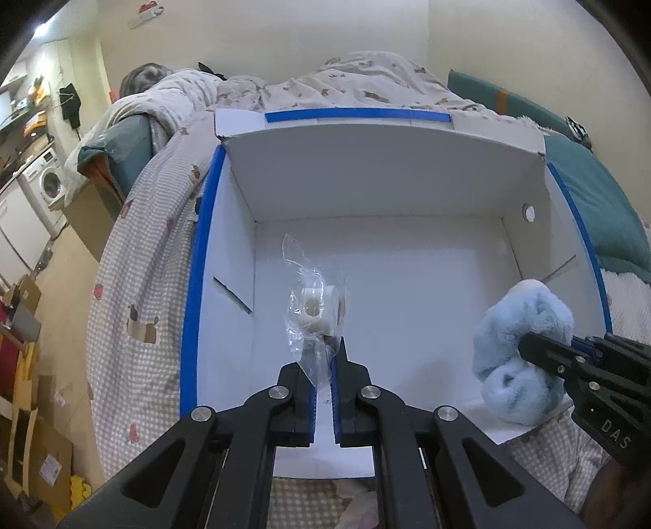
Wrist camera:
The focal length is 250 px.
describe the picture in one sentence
Black gripper arms reach over an open white box with blue edges on a bed, with a clear plastic-wrapped white item in the middle and a fluffy light blue item at the right.
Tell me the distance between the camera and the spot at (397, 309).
239 mm.
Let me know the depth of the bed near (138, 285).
267 mm.
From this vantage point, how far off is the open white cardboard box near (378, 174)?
222 mm.
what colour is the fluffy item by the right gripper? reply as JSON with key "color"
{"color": "light blue"}
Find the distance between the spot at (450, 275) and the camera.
251 mm.
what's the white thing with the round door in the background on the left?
washing machine
